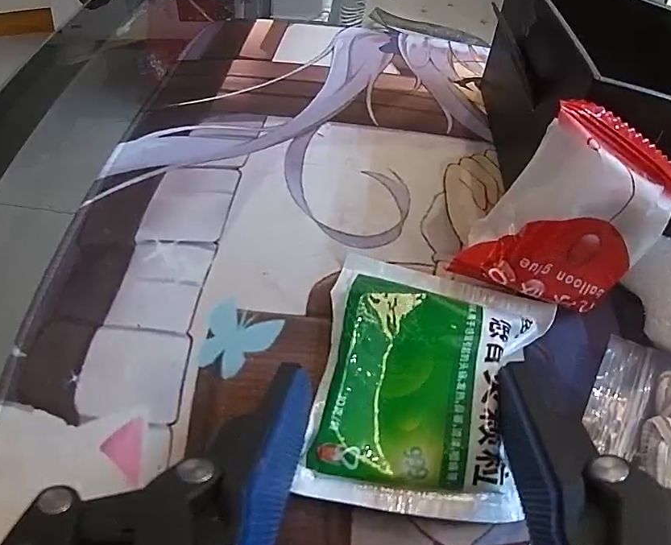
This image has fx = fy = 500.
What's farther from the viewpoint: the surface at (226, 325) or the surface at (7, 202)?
the surface at (7, 202)

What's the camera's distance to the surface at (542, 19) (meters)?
0.155 m

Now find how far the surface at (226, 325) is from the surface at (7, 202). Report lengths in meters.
0.120 m

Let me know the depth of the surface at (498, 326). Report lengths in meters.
0.135 m

